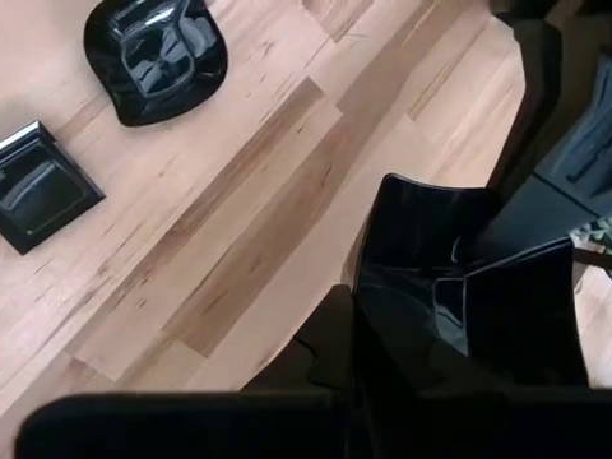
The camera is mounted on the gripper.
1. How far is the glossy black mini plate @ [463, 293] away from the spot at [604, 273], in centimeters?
20.6 cm
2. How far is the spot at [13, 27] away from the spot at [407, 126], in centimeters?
30.8 cm
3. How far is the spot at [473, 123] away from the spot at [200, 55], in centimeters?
27.1 cm
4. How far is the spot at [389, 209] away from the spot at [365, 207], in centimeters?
24.6 cm
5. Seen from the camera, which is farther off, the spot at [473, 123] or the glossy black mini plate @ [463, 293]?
Looks like the spot at [473, 123].
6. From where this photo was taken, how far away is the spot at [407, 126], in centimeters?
Maybe 38.2 cm.
